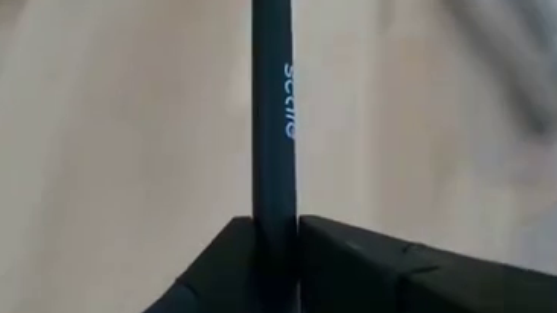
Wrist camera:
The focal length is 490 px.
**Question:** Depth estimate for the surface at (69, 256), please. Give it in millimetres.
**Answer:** 257 millimeters

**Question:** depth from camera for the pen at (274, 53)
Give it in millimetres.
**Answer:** 105 millimeters

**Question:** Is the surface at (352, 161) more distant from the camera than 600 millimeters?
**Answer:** No

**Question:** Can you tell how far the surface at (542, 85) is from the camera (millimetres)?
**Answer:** 380 millimeters

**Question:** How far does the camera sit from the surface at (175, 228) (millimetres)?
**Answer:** 276 millimeters

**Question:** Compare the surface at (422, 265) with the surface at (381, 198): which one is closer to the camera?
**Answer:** The surface at (422, 265)

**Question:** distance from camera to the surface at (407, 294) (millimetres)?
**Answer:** 65 millimeters

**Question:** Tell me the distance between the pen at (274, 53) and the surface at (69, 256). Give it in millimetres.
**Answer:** 203 millimeters

